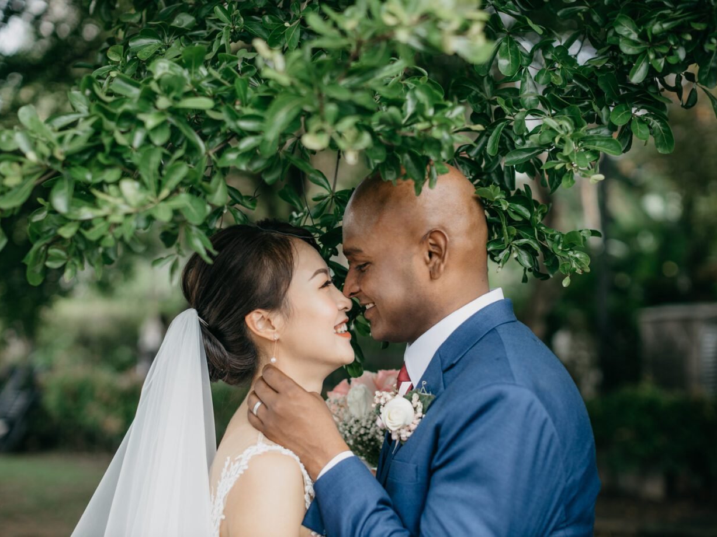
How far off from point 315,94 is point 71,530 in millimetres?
9467

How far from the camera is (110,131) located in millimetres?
1964

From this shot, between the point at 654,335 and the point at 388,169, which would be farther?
the point at 654,335

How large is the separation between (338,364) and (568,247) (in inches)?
38.5

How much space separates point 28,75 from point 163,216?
513 cm

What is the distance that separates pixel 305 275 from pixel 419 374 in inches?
23.2

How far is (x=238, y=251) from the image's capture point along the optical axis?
113 inches

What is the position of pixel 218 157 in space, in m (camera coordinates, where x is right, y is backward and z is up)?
(-0.44, -2.32, 0.35)

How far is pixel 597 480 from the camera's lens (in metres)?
2.46

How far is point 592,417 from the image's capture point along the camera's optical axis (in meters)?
10.0

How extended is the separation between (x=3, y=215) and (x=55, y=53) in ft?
16.1

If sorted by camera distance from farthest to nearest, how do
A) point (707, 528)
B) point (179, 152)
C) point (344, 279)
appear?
point (707, 528), point (344, 279), point (179, 152)

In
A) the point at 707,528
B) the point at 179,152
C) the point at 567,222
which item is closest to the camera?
the point at 179,152

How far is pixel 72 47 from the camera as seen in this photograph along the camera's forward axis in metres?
6.47

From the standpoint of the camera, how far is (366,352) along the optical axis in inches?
474

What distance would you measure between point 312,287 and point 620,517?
7.77 meters

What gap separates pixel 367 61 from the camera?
5.72 feet

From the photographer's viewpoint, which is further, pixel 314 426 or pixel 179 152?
pixel 314 426

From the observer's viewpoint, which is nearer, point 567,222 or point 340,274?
point 340,274

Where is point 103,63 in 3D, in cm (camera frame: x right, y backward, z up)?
(-118, -341, 95)

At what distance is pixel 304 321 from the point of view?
283 centimetres

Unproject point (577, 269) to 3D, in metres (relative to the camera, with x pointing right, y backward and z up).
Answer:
(0.82, -2.80, -0.01)

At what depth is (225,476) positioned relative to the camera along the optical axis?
8.61 ft
